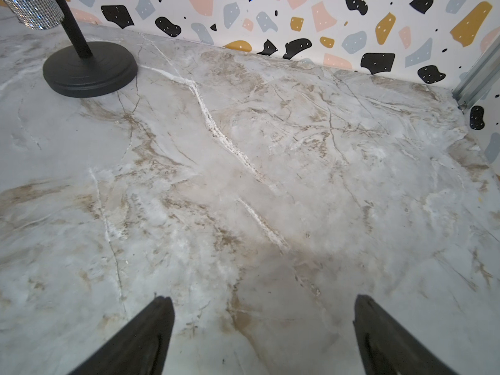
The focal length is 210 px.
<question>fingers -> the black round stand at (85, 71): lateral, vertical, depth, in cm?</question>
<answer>Left 23.9 cm, up 9.1 cm, forward 24.8 cm</answer>
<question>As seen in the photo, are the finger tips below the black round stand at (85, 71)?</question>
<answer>Yes</answer>
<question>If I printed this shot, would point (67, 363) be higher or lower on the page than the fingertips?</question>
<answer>Lower</answer>
